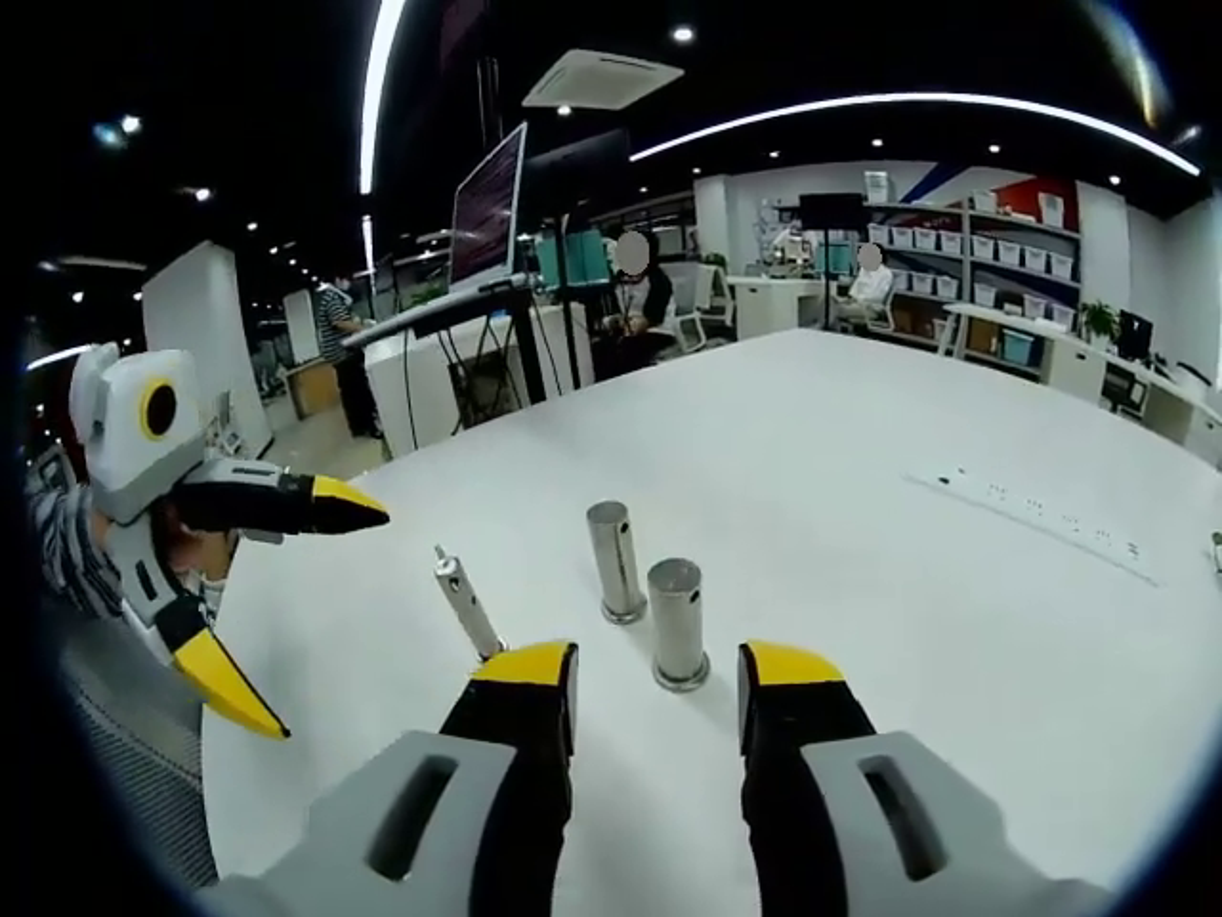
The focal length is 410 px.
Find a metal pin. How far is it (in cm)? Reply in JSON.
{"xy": [680, 660], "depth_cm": 15.3}
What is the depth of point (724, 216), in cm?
504.0
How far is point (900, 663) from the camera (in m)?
0.148
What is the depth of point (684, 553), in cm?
24.9
